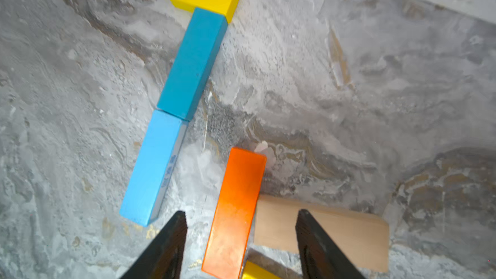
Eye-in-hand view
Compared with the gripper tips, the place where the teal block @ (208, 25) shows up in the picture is higher.
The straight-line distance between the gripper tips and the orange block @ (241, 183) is 4.5 cm.
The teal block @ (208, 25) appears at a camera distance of 16.6 cm.
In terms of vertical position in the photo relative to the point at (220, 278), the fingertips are further up.
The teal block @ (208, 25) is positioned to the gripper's left.
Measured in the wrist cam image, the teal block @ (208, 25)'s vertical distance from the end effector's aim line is 7.9 cm up.
